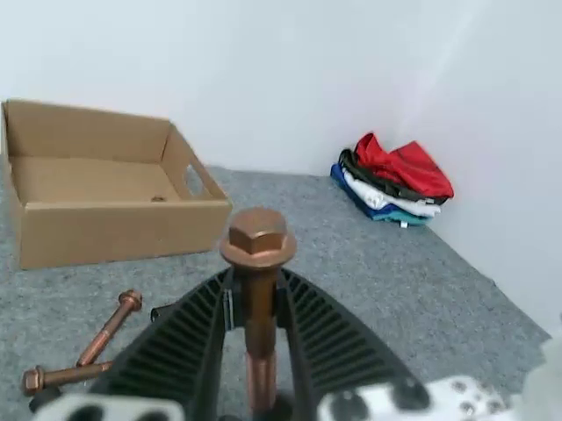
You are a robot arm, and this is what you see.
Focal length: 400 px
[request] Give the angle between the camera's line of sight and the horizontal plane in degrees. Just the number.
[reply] 29
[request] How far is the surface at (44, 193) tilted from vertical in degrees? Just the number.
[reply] 88
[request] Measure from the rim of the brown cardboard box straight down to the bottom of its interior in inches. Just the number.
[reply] 2.6
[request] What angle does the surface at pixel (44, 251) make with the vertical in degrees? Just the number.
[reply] 0
